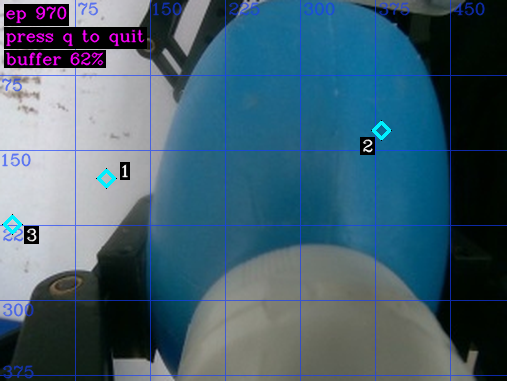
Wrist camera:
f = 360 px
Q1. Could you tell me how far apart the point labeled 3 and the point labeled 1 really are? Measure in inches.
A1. 3.6in

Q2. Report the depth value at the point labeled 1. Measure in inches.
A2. 11.3in

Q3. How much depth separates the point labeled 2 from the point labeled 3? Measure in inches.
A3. 8.7in

